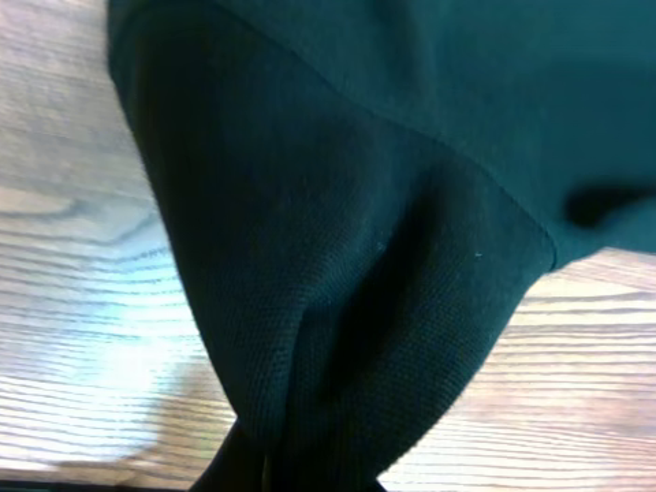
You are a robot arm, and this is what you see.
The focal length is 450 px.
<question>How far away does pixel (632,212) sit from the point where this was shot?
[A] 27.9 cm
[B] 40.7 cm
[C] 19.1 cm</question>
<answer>A</answer>
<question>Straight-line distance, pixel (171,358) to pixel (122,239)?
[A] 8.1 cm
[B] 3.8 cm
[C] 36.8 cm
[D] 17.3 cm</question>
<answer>A</answer>
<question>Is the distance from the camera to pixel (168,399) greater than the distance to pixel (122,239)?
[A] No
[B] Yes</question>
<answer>B</answer>
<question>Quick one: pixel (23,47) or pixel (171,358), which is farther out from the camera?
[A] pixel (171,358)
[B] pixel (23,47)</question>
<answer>A</answer>
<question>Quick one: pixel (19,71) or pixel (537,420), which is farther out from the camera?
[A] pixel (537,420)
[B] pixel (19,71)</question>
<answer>A</answer>
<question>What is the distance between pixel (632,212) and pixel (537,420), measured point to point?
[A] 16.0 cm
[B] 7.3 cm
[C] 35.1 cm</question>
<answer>A</answer>
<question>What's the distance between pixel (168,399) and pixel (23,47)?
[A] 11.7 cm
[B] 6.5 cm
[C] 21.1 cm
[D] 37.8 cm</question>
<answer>C</answer>
